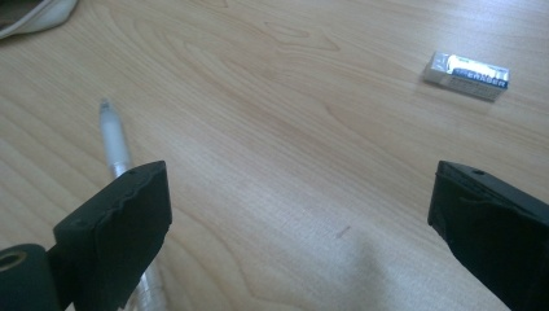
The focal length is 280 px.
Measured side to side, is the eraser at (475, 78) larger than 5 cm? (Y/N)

N

